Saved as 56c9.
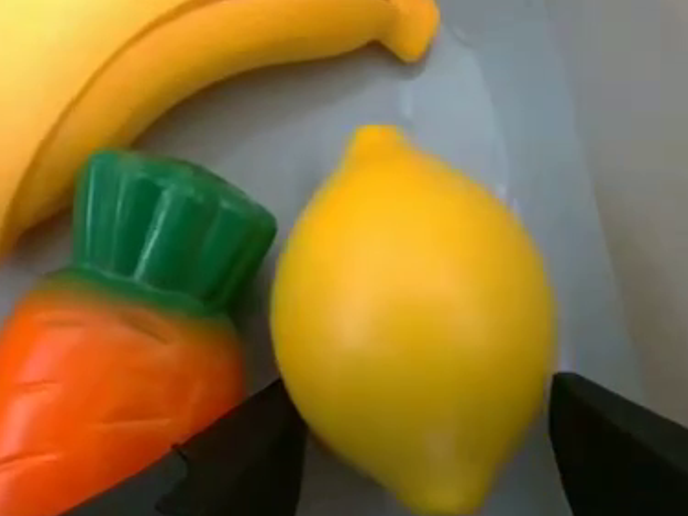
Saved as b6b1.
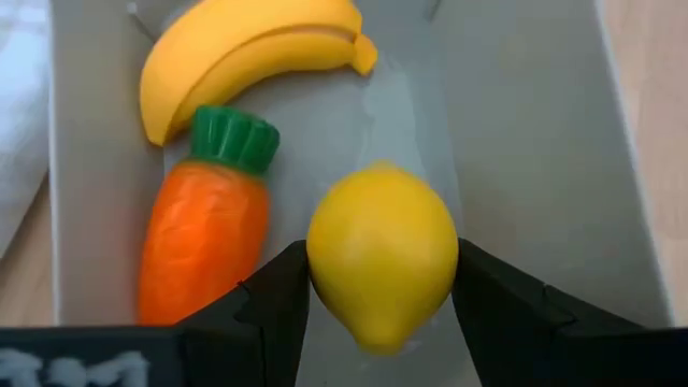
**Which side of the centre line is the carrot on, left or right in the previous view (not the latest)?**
left

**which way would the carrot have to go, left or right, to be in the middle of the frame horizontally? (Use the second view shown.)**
right

